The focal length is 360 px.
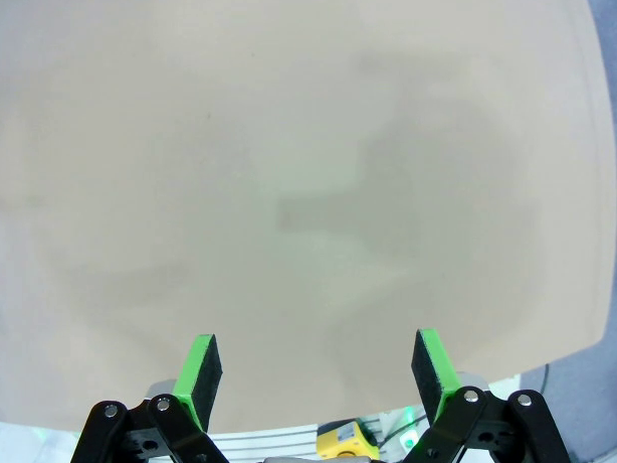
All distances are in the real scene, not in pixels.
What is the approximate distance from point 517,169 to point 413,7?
0.164 m

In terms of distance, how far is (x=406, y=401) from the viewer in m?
0.361

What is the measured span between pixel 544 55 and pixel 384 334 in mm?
303

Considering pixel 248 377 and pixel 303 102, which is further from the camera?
pixel 248 377

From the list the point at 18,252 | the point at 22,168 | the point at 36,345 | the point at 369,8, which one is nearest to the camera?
the point at 369,8

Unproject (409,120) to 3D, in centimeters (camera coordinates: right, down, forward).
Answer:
(8.1, -8.9, 27.6)

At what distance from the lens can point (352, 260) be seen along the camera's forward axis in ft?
1.027

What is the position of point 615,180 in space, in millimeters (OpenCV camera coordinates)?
(317, -54, 277)

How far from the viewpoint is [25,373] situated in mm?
385

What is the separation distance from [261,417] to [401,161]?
0.308 m

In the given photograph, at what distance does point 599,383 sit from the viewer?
1.425 metres

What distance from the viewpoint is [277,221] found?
0.305 m

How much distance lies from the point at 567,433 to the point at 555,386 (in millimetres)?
538

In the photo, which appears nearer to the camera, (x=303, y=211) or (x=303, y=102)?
(x=303, y=102)

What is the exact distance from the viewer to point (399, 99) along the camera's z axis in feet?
0.889

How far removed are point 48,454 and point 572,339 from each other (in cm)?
96.0

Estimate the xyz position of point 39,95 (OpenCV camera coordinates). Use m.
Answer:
(-0.268, -0.137, 0.274)

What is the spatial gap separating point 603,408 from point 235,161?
247.6 centimetres

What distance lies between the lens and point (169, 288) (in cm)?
32.8

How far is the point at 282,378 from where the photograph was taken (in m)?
0.355

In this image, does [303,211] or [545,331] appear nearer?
[303,211]

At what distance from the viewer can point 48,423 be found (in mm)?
416

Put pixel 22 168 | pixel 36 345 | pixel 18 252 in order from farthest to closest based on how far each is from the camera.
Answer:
pixel 36 345, pixel 18 252, pixel 22 168
